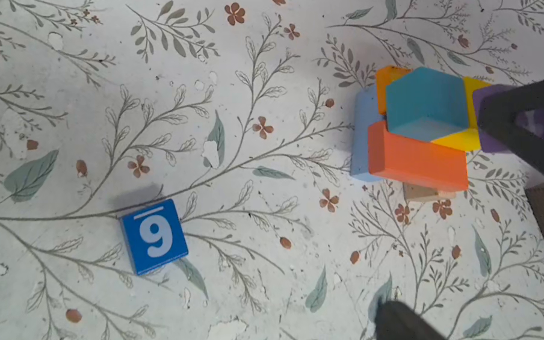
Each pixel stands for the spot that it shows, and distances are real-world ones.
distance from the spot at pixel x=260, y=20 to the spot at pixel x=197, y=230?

0.147 m.

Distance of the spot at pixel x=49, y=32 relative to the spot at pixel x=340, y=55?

0.210 m.

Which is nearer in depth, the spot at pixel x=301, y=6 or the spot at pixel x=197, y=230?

The spot at pixel x=197, y=230.

